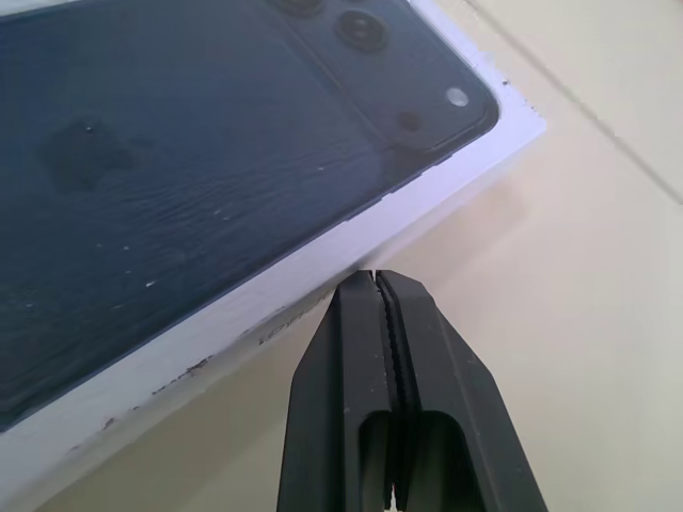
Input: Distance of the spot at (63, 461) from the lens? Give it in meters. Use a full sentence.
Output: The spot at (63, 461) appears at a camera distance of 0.067 meters.
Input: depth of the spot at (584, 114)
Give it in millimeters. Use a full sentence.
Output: From the viewpoint of this photo, the spot at (584, 114) is 192 millimeters away.
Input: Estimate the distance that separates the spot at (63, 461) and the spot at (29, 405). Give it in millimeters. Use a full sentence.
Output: distance from the spot at (63, 461) to the spot at (29, 405) is roughly 10 millimeters
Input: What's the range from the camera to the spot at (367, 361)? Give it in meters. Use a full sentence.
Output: From where the picture was taken, the spot at (367, 361) is about 0.065 meters away.
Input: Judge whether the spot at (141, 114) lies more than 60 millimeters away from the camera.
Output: yes
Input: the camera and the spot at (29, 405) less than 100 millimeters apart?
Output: yes
